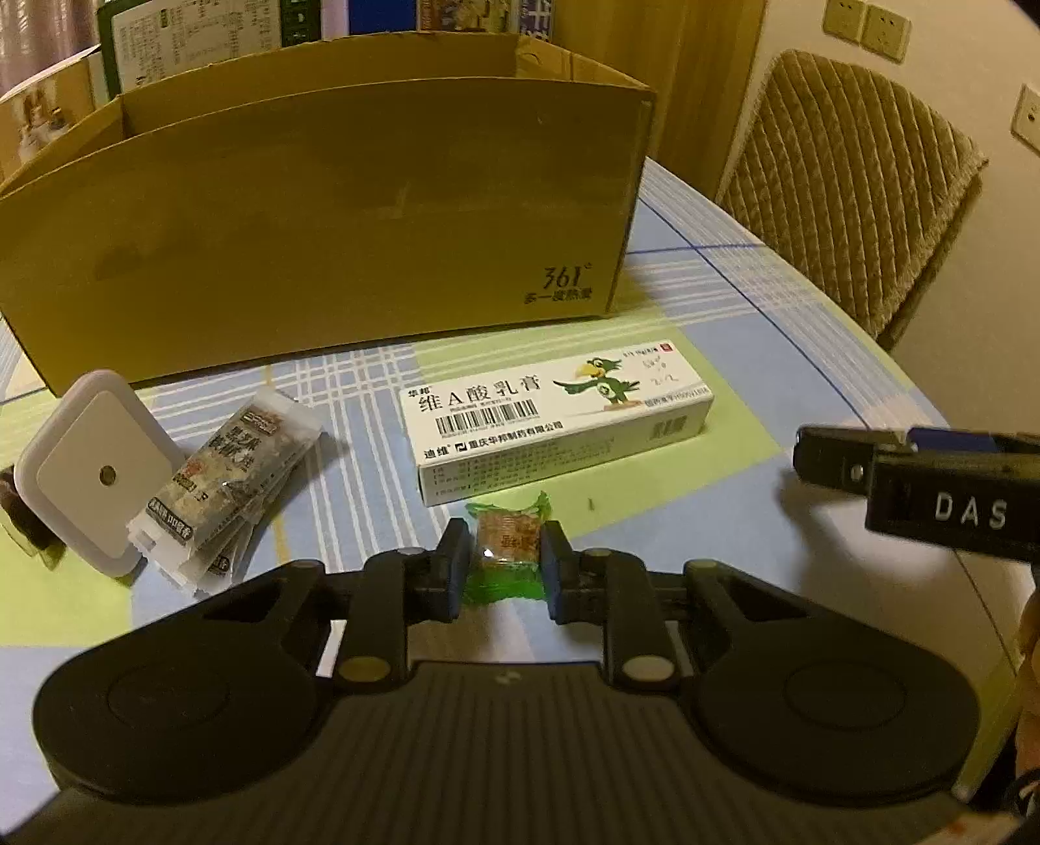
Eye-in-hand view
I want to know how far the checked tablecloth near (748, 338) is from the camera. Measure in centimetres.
26.8 centimetres
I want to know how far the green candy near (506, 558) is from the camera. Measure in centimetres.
14.4 centimetres
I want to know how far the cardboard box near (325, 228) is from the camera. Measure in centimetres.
18.1 centimetres
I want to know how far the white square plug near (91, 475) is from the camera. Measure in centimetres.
13.0 centimetres
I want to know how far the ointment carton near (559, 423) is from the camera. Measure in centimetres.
18.0 centimetres
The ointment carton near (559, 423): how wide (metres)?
0.046 metres
